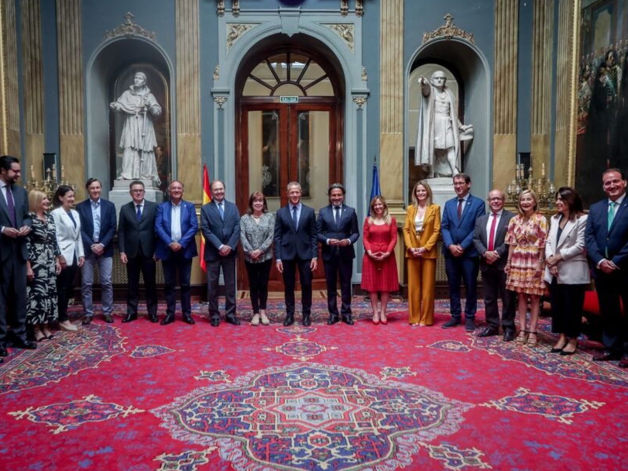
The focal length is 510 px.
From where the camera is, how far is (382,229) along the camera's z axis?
6081mm

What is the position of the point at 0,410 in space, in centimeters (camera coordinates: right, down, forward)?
(-211, 118, 332)

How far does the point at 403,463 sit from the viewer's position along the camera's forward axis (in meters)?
2.75

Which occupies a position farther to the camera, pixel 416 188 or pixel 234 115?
pixel 234 115

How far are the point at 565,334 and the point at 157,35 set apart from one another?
675cm

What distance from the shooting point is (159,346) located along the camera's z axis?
196 inches

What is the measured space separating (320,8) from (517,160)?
12.7 feet

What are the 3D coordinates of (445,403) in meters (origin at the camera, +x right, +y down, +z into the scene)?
(0.91, 1.17, 3.58)

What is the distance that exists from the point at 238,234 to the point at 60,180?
11.1 feet

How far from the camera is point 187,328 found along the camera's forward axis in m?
5.77

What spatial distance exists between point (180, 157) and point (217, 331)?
319cm

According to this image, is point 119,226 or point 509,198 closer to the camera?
point 119,226

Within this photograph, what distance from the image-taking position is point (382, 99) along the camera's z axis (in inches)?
312

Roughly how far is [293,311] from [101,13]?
17.7 ft

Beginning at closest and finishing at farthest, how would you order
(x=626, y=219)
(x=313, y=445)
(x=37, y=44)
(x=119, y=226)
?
1. (x=313, y=445)
2. (x=626, y=219)
3. (x=119, y=226)
4. (x=37, y=44)

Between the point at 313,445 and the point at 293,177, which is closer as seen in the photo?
the point at 313,445

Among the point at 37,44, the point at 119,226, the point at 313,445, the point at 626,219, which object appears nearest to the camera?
the point at 313,445

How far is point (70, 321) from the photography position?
6.15 metres

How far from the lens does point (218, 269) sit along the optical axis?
6.01 metres

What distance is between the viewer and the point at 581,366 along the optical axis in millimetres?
4542

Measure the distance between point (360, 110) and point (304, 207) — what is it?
2.61 metres

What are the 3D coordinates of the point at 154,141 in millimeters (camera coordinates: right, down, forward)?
(-2504, -1475, 7852)

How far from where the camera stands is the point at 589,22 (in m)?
6.65
